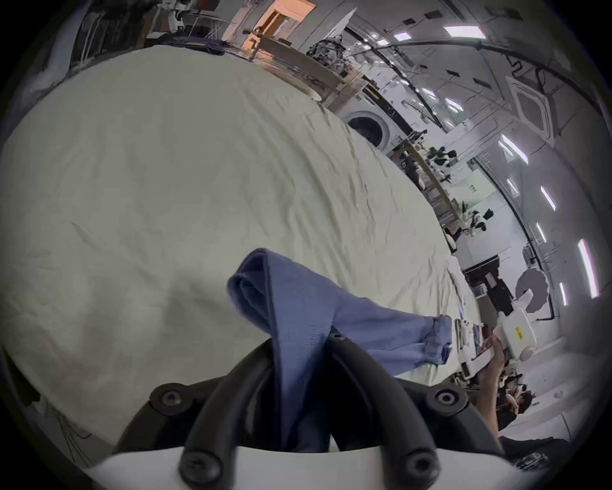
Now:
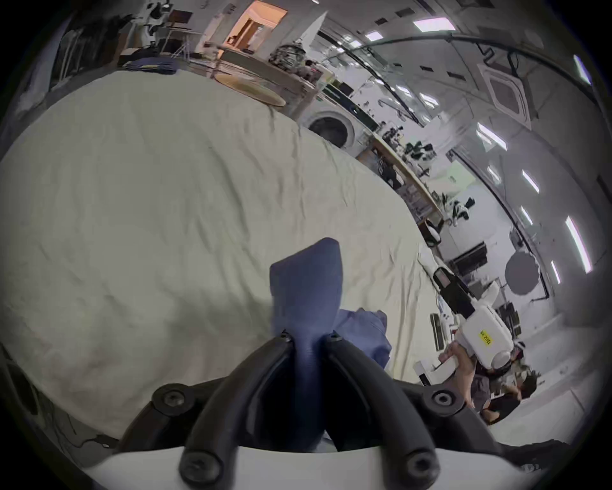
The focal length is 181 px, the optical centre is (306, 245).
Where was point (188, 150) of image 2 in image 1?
[265, 136]
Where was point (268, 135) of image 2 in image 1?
[327, 132]
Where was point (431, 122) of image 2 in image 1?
[455, 128]
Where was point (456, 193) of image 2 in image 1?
[475, 203]
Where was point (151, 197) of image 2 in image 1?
[238, 181]
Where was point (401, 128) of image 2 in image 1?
[425, 132]
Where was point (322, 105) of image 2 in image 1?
[360, 104]
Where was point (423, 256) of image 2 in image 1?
[450, 264]
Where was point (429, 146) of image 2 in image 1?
[453, 153]
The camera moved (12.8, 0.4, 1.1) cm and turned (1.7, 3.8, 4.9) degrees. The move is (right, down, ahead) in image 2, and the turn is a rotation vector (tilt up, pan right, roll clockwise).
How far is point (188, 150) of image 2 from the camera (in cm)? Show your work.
Match in image 1: (265, 136)
Lens distortion: too large to triangulate
Estimated depth ≈ 29.2 cm
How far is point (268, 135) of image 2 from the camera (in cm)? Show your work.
Match in image 1: (327, 132)
Lens distortion: too large to triangulate
Estimated depth ≈ 52.2 cm
